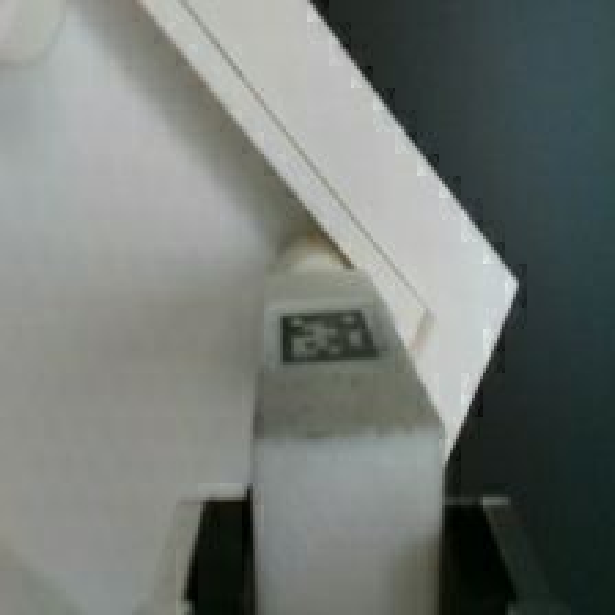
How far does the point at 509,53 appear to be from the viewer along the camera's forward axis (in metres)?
0.16

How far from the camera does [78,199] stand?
0.15m

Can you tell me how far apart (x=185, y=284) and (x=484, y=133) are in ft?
0.37

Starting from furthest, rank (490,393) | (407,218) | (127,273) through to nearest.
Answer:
(490,393) → (127,273) → (407,218)

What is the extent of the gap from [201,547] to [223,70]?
3.01 inches

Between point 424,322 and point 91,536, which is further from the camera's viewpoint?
point 91,536

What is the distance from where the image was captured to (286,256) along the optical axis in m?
0.15

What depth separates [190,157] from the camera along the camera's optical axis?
14.8 centimetres

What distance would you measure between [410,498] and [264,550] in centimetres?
2.2

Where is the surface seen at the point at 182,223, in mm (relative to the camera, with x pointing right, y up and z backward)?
(-45, 15, -151)

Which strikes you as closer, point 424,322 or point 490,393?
point 424,322

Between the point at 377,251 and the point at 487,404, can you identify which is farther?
the point at 487,404

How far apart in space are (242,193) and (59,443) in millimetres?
84

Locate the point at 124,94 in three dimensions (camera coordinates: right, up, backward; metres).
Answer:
(-0.062, 0.039, -0.143)

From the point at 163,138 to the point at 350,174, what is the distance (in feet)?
0.21

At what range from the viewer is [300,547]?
0.214 feet

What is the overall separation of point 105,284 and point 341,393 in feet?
0.36

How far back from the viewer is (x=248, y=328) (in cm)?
15.8

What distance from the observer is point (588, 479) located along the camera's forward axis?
182mm

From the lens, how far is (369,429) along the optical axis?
0.07 meters

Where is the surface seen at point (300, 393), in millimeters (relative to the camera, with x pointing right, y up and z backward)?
(-2, -9, -72)

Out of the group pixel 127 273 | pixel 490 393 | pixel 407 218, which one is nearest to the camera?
pixel 407 218

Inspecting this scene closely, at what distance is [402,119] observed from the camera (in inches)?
6.11
